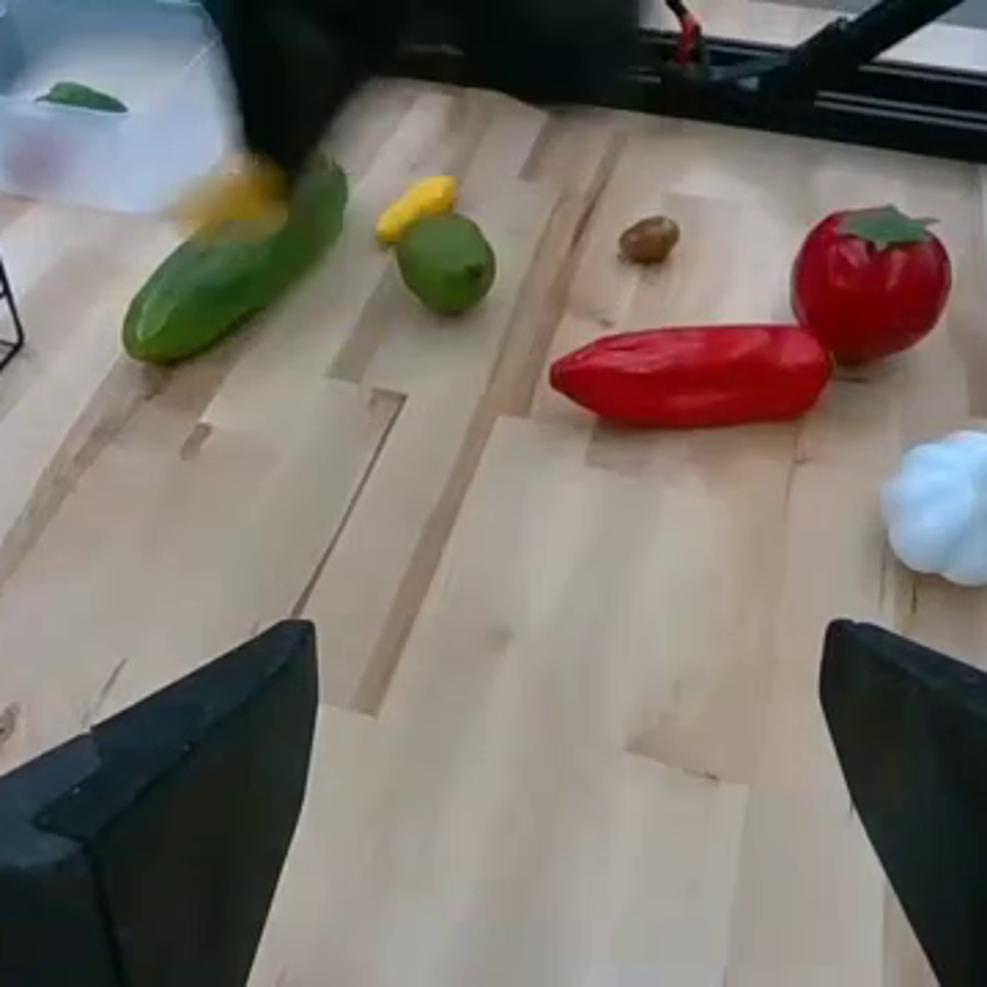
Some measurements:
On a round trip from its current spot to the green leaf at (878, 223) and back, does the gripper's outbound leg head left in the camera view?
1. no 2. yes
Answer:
1. no
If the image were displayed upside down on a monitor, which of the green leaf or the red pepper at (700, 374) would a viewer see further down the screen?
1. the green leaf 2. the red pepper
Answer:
1. the green leaf
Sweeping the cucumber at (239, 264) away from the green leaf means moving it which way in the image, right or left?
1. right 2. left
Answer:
2. left
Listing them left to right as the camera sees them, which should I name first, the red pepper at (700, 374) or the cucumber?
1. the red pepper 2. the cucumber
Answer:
2. the cucumber
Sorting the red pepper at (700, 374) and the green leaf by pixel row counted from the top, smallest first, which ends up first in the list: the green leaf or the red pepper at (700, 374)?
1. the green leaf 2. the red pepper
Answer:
1. the green leaf
